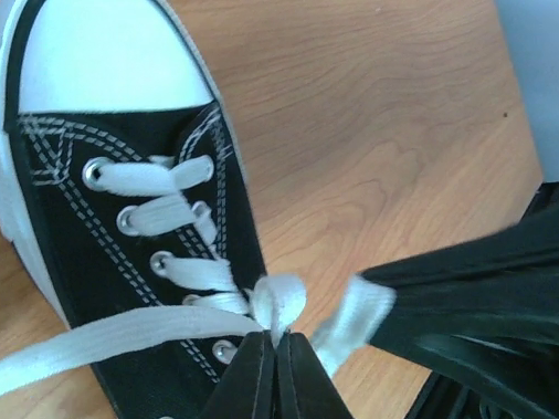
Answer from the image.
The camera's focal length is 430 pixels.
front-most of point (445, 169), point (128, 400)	point (128, 400)
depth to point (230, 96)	0.214 m
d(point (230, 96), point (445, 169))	0.226 m
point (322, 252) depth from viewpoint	0.248 m
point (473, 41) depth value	0.443 m
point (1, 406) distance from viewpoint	0.135 m
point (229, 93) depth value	0.214 m
